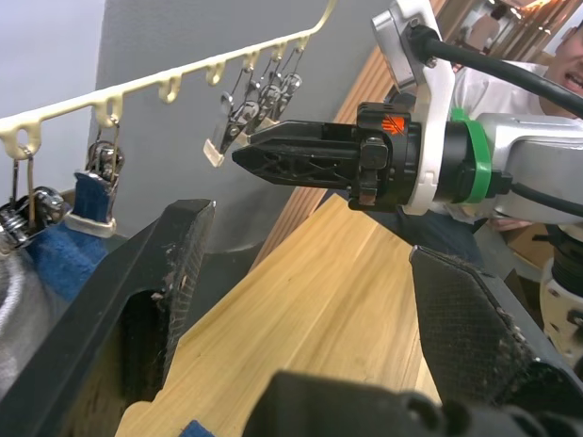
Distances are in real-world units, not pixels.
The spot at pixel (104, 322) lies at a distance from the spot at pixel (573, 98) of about 19.0 centimetres.
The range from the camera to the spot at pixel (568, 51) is 79.4 centimetres.
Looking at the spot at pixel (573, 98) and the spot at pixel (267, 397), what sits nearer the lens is the spot at pixel (267, 397).
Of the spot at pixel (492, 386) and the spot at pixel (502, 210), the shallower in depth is the spot at pixel (492, 386).
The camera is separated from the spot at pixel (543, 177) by 18.7 centimetres.
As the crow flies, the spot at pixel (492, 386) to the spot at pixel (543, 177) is 16.1 centimetres.
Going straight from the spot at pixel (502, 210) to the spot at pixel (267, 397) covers 20.3 centimetres.
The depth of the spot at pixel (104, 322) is 5.6 centimetres.
